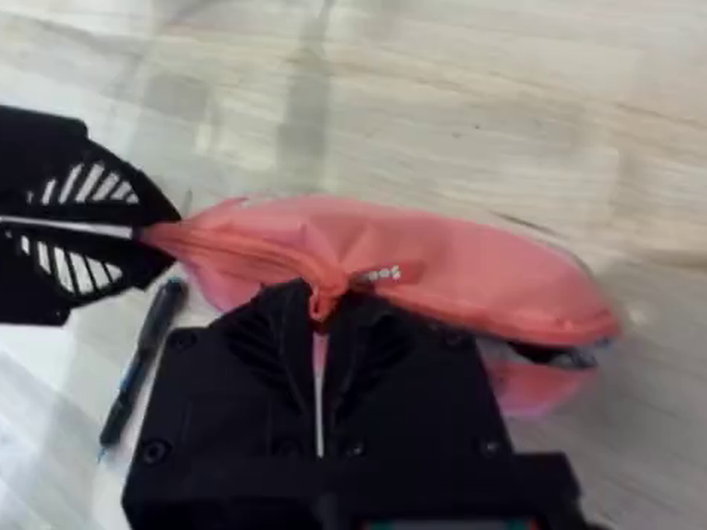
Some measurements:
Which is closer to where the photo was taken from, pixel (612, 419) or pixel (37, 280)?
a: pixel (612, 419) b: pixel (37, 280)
b: pixel (37, 280)
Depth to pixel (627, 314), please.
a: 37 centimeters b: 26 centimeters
b: 26 centimeters
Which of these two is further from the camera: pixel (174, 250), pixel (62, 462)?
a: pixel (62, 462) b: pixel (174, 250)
a: pixel (62, 462)
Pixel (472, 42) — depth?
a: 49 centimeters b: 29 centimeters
b: 29 centimeters
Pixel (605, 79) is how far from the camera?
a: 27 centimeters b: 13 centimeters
a: 27 centimeters
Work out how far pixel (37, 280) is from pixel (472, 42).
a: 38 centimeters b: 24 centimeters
b: 24 centimeters
